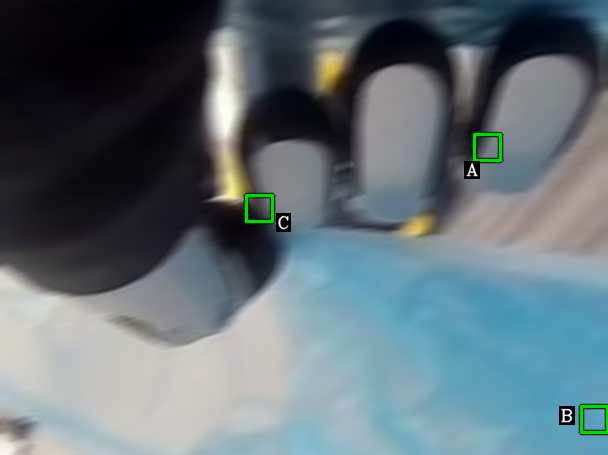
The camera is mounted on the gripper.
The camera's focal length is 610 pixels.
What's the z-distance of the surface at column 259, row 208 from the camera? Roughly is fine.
0.10 meters.
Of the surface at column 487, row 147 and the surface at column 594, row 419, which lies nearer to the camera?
The surface at column 487, row 147.
